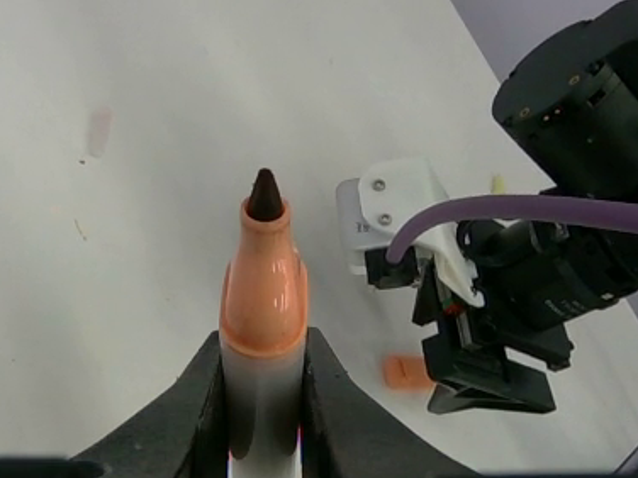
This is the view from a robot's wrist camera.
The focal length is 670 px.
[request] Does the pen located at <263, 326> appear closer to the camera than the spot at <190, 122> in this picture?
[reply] Yep
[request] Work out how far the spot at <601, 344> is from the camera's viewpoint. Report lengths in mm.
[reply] Its depth is about 661 mm.
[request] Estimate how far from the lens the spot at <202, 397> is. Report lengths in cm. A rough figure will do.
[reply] It's about 10 cm away.
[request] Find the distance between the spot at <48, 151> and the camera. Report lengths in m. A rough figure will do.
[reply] Roughly 0.37 m from the viewpoint.
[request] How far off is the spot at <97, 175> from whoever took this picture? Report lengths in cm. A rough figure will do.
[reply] Depth: 38 cm.
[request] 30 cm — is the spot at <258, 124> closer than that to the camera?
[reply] Nope
